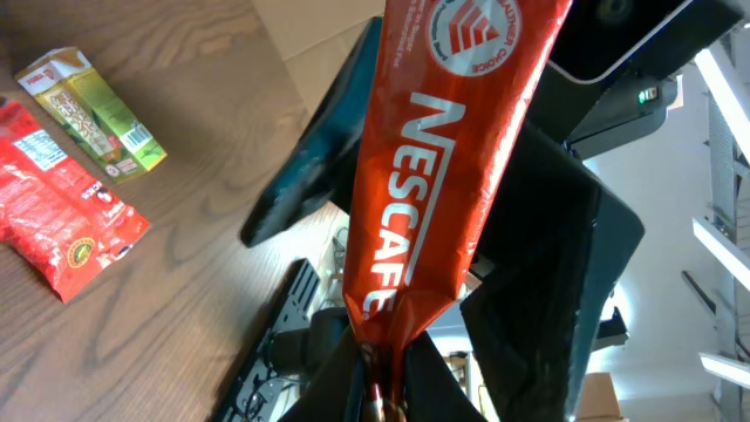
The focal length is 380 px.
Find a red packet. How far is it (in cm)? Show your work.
Location: (464, 47)
Edge pixels: (360, 154), (490, 204)
Size in pixels = √((490 - 360)² + (204 - 154)²) = 139 px
True size ≈ 2.8 cm
Distance from the camera = focal length × true size / size in pixels = 380 × 2.8 / 139 = 7.7 cm
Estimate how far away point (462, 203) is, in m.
0.077
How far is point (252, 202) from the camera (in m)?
0.656
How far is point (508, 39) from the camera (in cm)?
6.8
